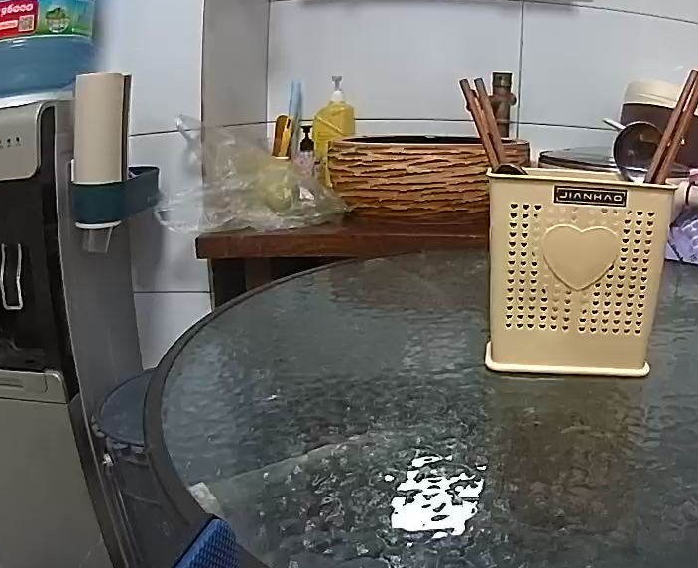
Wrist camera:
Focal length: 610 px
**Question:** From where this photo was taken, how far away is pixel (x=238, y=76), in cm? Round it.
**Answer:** about 121 cm

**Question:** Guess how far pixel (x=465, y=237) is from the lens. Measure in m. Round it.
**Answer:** about 0.97 m

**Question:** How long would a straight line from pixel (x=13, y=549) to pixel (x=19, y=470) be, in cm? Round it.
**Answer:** about 22 cm

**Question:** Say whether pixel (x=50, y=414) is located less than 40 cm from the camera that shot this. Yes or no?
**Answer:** no

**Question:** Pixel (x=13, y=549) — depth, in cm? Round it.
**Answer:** about 102 cm

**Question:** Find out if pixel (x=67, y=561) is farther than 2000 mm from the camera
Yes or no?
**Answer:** no

